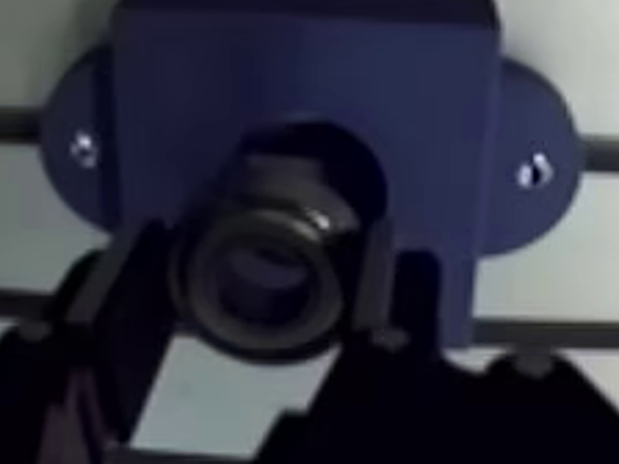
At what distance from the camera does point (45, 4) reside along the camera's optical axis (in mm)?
223

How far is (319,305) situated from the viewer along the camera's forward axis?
0.579ft

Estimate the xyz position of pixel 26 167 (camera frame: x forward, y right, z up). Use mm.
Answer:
(243, -67, 15)

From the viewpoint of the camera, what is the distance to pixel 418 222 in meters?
0.215

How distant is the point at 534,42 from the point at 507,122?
18 mm

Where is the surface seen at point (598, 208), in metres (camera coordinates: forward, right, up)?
(0.238, 0.066, 0.005)

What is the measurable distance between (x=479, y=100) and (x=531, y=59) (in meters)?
0.027

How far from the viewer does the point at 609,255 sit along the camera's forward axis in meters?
0.244

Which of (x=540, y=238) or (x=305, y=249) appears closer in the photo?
(x=305, y=249)

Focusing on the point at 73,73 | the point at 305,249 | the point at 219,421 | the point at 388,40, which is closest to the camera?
the point at 305,249

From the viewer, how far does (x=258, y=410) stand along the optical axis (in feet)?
0.900

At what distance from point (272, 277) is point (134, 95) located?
0.051m

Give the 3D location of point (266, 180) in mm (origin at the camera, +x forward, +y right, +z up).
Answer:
(176, -7, 8)

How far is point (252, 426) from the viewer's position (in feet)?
0.910

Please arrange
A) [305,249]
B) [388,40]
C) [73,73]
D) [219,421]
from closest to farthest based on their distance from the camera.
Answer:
1. [305,249]
2. [388,40]
3. [73,73]
4. [219,421]

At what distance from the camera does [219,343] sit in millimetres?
183

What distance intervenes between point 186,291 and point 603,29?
0.344 feet

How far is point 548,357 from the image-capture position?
0.418ft

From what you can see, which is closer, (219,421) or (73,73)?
(73,73)

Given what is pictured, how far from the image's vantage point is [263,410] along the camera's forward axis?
0.274 meters

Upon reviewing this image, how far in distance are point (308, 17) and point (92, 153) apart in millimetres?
61

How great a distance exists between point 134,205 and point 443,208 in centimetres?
6.3
